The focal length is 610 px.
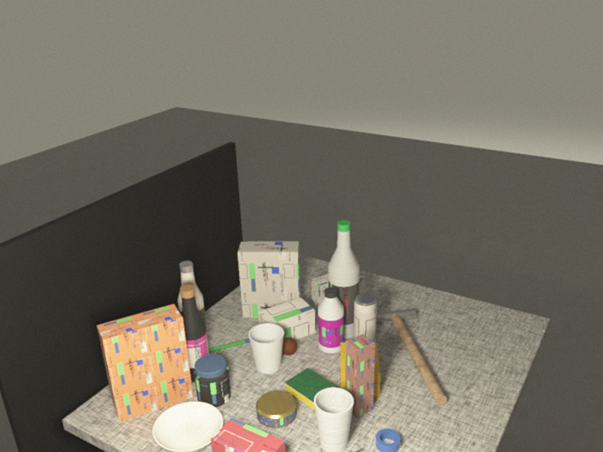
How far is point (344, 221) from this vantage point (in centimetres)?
142.7

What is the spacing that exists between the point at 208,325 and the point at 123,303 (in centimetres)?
24.1

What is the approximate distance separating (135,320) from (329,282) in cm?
47.3

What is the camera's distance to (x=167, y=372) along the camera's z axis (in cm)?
127.8

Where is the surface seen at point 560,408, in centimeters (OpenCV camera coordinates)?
(106.8, 75.3, 249.8)

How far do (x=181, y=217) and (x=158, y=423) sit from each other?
682 mm

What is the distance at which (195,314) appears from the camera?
4.341ft

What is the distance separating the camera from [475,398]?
4.283 feet

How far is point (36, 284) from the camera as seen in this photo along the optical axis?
137.3cm

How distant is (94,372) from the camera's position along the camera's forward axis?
1582 millimetres

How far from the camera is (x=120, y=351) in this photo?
1206 millimetres

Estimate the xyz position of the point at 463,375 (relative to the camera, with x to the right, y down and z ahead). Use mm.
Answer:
(368, 339, 1375)

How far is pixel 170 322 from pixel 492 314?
33.39 inches

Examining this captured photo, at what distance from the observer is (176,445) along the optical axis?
3.930 feet

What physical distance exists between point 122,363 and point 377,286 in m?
0.785

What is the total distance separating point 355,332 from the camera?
145.7 centimetres

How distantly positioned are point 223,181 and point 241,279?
447 millimetres

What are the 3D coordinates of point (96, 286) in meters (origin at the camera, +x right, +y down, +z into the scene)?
(-0.518, 0.154, 1.528)
